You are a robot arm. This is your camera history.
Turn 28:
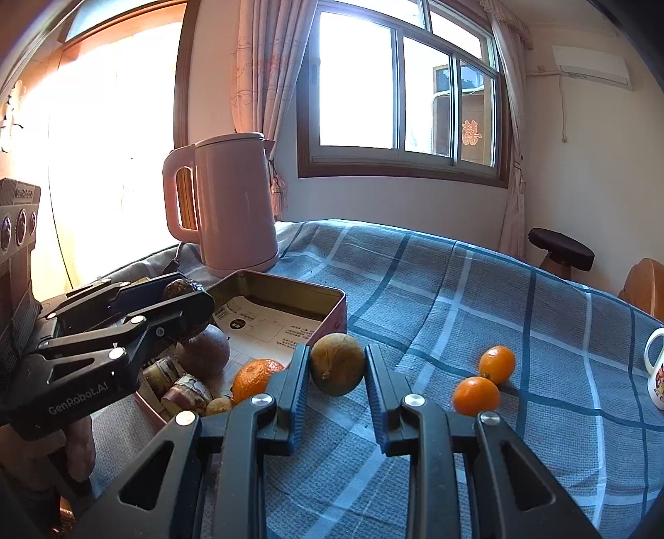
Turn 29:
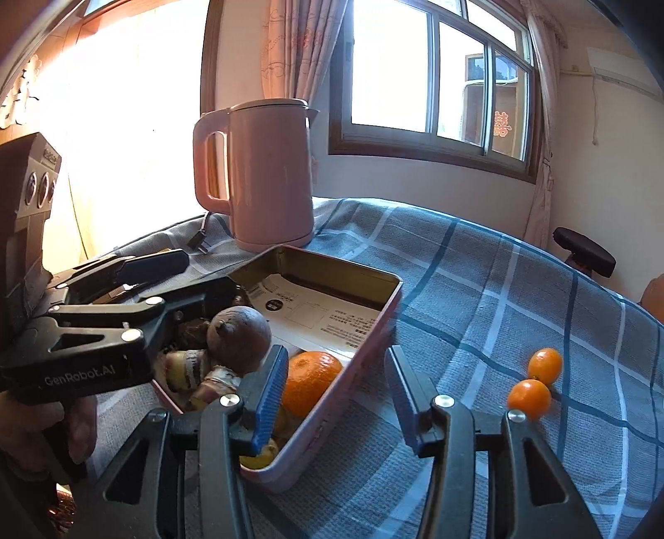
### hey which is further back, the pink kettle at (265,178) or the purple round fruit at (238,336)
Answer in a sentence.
Between the pink kettle at (265,178) and the purple round fruit at (238,336), the one lying at greater depth is the pink kettle.

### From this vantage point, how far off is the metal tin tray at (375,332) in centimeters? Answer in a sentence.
The metal tin tray at (375,332) sits 17.9 cm from the camera.

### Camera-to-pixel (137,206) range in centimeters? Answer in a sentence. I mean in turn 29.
From where the picture was taken, pixel (137,206) is about 85.9 cm away.

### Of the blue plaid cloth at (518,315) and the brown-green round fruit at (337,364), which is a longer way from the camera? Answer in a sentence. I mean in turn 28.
Between the blue plaid cloth at (518,315) and the brown-green round fruit at (337,364), the object deeper in the scene is the blue plaid cloth.

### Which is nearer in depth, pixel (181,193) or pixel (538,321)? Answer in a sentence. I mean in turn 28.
Out of pixel (181,193) and pixel (538,321), closest to the camera is pixel (538,321).

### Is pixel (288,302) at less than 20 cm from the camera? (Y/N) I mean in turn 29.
N

